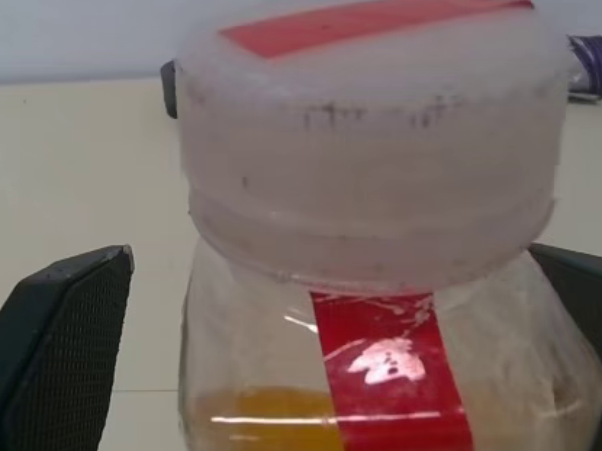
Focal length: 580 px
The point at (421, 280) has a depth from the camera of 7 cm.
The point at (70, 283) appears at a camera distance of 7 cm.
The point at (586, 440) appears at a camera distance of 7 cm.
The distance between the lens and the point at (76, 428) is 7 cm.
